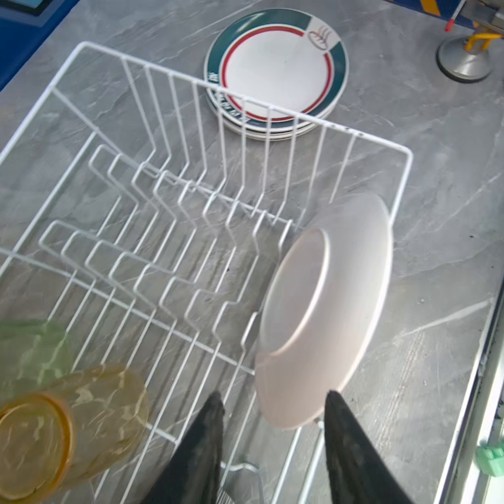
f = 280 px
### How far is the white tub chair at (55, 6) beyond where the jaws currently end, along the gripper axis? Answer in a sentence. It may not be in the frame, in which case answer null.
null

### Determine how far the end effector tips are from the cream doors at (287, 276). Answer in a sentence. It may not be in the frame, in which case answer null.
null

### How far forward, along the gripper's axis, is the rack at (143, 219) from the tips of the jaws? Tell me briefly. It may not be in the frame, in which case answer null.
Close to 26.7 cm.

